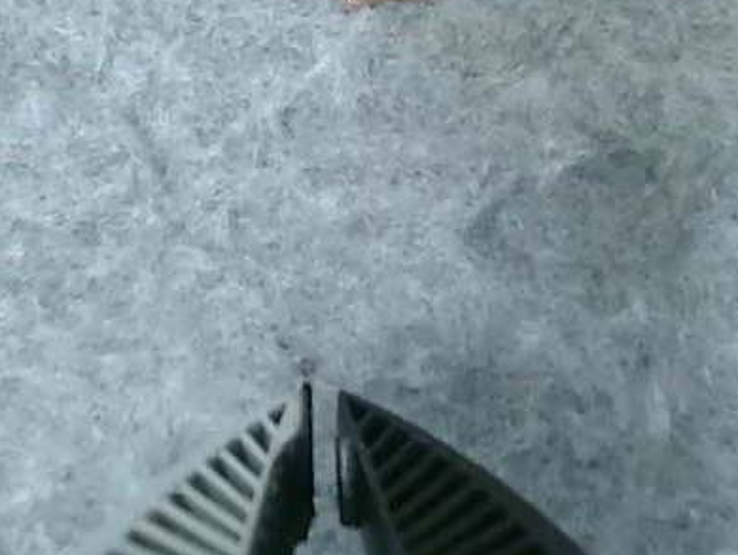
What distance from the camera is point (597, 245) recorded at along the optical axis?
5.89 inches

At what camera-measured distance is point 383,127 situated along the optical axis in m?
0.158

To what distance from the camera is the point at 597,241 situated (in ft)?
0.492

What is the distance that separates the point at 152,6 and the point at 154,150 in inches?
1.16

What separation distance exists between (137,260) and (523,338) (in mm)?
70

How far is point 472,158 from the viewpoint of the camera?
0.155 m

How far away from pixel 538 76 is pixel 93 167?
0.275 feet

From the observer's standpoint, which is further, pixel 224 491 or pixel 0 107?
pixel 0 107

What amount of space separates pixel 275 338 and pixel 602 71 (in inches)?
3.05

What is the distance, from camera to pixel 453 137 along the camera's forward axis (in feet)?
0.513

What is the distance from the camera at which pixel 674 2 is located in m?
0.159

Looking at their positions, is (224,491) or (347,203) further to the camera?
(347,203)

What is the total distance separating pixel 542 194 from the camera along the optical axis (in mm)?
153

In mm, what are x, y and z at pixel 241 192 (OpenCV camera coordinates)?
(-23, -16, 158)

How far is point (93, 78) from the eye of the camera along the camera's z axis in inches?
6.51

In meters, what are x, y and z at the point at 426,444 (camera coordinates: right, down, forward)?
(0.008, 0.023, 0.115)

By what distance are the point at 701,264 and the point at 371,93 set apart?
6.7 cm

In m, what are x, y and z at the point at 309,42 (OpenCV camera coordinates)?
(-0.011, -0.044, 0.163)

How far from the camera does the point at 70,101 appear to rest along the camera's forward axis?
16.5 cm

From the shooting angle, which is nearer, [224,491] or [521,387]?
[224,491]
